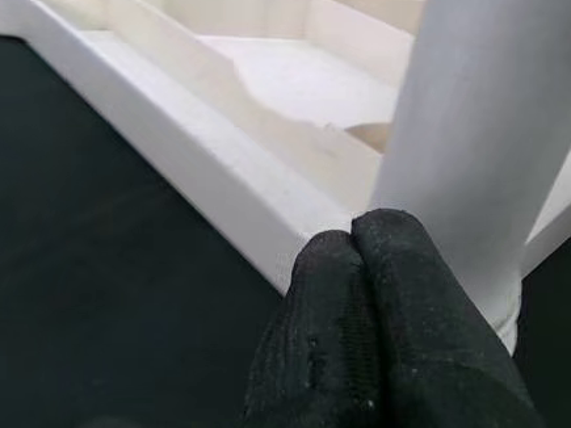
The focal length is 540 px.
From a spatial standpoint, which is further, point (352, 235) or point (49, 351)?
point (49, 351)

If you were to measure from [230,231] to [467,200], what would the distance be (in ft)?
0.33

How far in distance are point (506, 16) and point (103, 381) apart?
0.14 metres

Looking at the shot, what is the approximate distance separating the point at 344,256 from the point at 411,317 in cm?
1.7

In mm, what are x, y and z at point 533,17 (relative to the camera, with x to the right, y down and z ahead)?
(41, -33, 85)

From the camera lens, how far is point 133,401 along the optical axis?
15.6cm

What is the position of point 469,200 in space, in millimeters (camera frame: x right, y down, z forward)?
(39, -3, 110)

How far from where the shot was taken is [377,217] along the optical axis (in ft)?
0.29

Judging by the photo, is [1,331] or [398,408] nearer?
[398,408]

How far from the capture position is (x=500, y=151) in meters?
0.10

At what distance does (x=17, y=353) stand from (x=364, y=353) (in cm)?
14.2

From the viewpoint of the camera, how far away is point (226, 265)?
0.19 meters

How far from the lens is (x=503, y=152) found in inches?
4.04

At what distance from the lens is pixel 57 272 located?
0.19m

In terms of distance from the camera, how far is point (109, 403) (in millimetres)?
155

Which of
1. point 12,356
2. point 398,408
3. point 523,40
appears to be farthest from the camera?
point 12,356

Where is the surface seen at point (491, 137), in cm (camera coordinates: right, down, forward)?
(4.0, -1.5, 10.1)

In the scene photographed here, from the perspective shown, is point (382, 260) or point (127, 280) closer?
point (382, 260)

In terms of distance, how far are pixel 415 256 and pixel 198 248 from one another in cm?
13.1

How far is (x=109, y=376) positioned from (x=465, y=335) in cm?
12.8

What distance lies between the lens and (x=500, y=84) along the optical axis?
0.09 metres

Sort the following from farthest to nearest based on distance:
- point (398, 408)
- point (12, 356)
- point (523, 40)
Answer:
point (12, 356) → point (523, 40) → point (398, 408)

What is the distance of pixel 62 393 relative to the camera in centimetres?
15.8
